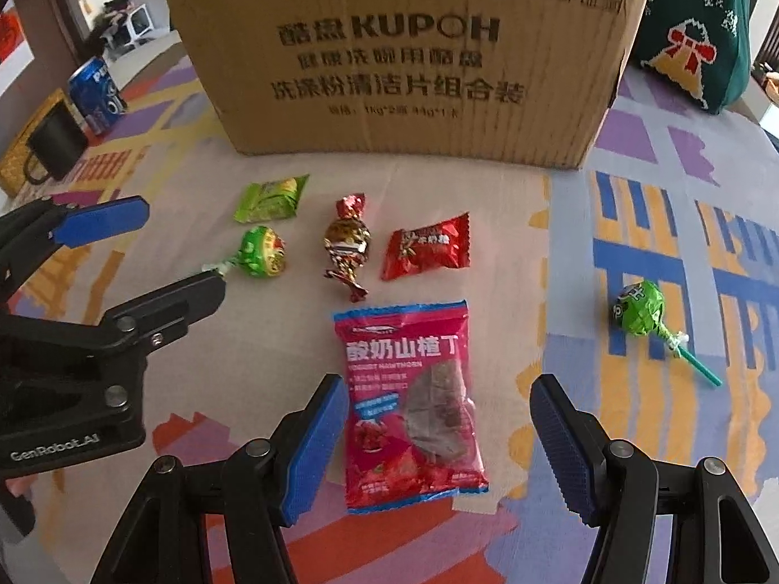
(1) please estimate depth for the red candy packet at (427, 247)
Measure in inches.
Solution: 5.9 inches.
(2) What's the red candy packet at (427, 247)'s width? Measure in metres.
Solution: 0.020 metres.
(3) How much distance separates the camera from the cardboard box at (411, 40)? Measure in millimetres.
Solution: 125 millimetres.
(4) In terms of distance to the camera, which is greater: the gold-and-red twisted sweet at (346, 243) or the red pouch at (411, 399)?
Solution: The gold-and-red twisted sweet.
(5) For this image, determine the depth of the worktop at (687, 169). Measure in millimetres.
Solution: 201 millimetres.
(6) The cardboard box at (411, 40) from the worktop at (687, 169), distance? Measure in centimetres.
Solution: 21.4 centimetres.
